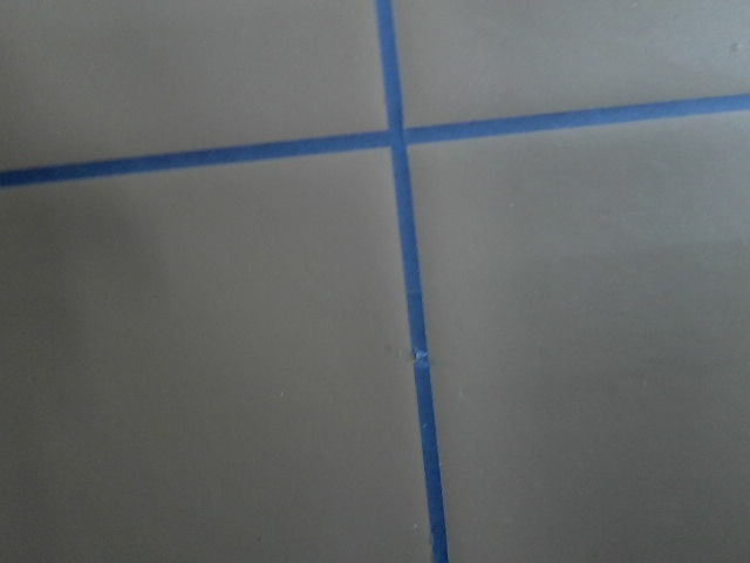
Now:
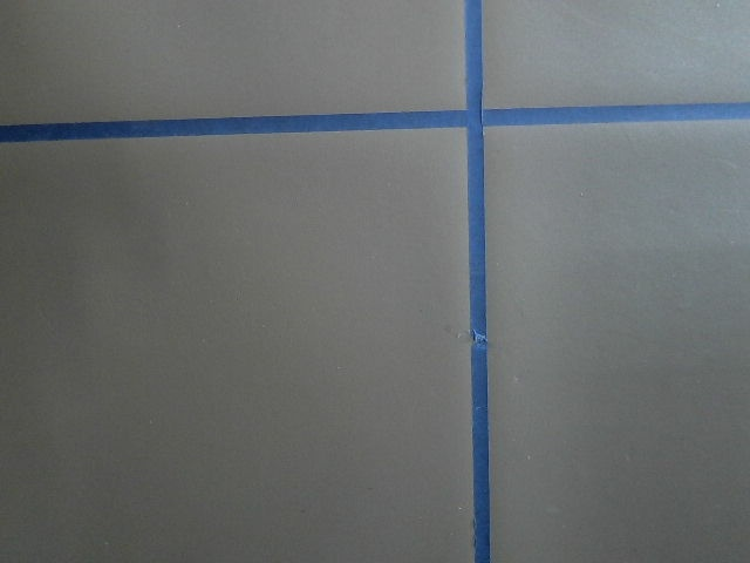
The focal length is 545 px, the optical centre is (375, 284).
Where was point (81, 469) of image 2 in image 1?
[38, 512]
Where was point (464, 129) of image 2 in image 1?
[388, 149]
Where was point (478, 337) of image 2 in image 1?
[419, 355]
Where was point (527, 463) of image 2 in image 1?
[479, 477]
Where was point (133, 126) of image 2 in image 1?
[60, 171]
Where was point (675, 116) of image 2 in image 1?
[600, 120]
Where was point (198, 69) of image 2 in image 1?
[119, 110]
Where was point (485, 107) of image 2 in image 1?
[407, 126]
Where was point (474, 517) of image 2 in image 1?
[430, 534]
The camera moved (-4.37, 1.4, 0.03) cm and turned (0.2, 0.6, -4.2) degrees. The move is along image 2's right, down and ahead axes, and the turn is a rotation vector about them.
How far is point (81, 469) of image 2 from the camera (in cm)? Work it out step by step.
Same point in image 1: (38, 512)
Lens distortion: small
Corrected for the turn = (38, 512) rotated by (-0.2, -0.6, 4.2) degrees = (14, 490)
Shift in x = 14 − 81 = -67 px
Pixels from centre = 14 − 375 = -361 px
Depth = (focal length × move right − pixels from centre × move ahead) ÷ shift = (545 × (-4.37) − (-361) × 0.03) ÷ (-67) = (-2381.65 − (-10.83)) ÷ (-67) = -2370.82 ÷ (-67) = 35.4 cm
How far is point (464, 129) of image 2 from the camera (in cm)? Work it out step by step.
Same point in image 1: (388, 149)
Lens distortion: small
Corrected for the turn = (388, 149) rotated by (-0.2, -0.6, 4.2) degrees = (392, 152)
Shift in x = 392 − 464 = -72 px
Pixels from centre = 392 − 375 = 17 px
Depth = (focal length × move right − pixels from centre × move ahead) ÷ shift = (545 × (-4.37) − 17 × 0.03) ÷ (-72) = (-2381.65 − 0.51) ÷ (-72) = -2382.16 ÷ (-72) = 33.1 cm
